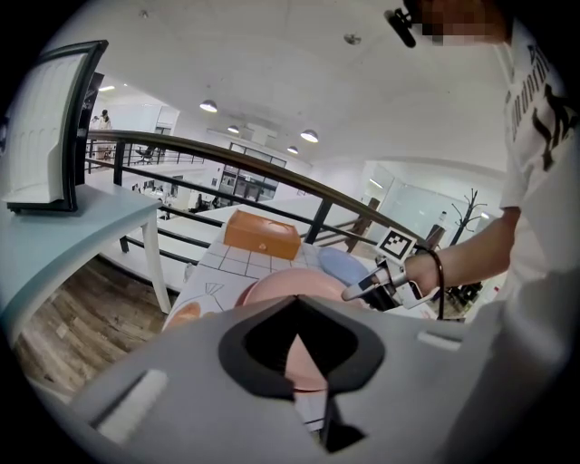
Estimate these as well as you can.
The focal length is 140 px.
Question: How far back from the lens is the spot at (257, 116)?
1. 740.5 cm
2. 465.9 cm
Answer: 2

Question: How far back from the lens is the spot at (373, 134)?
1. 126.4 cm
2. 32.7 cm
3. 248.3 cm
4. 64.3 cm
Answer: 3

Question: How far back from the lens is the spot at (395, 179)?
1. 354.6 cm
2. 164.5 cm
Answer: 1

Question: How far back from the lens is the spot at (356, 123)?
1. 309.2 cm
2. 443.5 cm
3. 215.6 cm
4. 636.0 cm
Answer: 1

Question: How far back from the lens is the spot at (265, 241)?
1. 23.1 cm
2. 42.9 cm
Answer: 2

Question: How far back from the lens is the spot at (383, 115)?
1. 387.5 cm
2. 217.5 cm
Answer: 2

